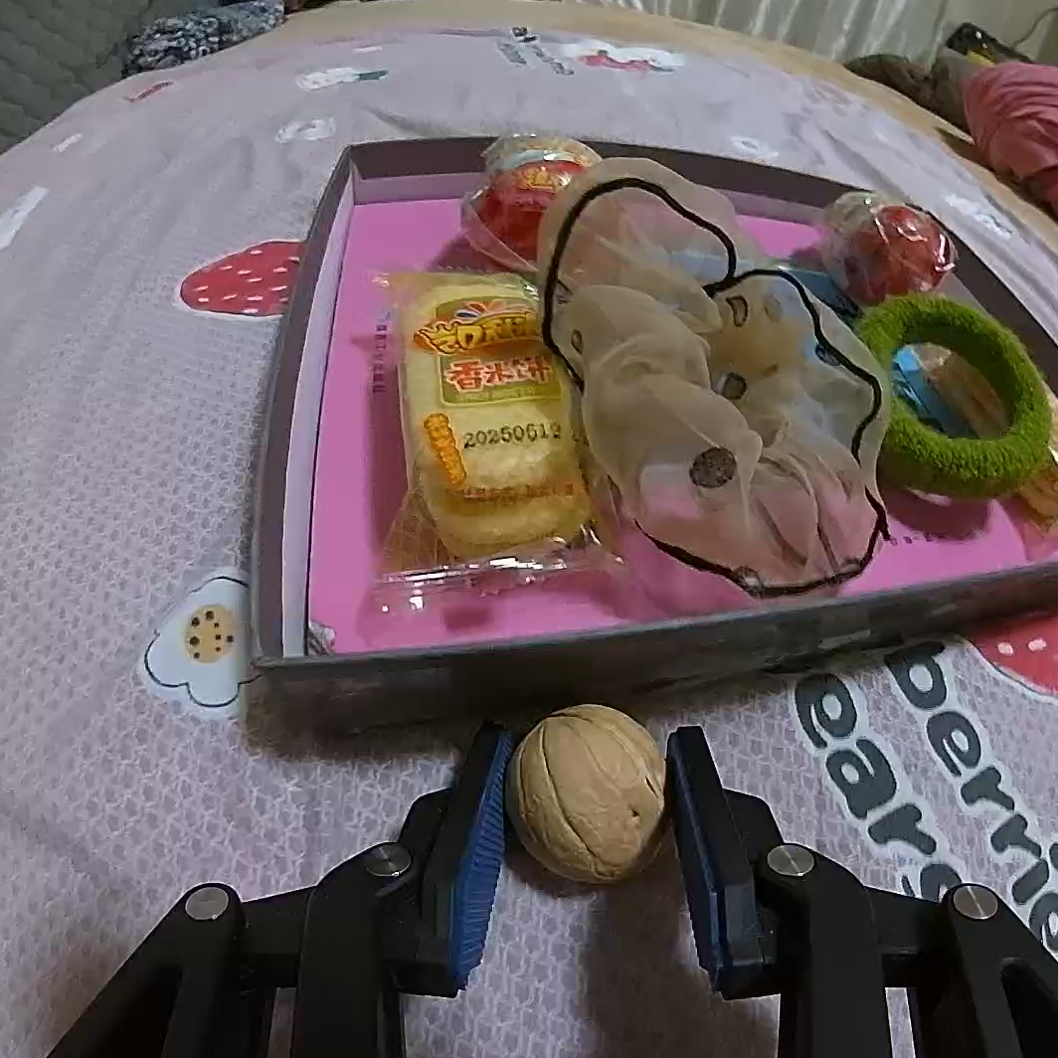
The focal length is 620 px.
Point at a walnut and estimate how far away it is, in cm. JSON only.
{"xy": [589, 795], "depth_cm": 10.0}
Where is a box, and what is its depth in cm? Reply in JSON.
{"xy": [705, 634], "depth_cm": 11.4}
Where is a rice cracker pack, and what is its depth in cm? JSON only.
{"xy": [486, 422], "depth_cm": 12.5}
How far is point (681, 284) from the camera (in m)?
0.128
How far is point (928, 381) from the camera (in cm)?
21.5
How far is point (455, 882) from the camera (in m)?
0.076
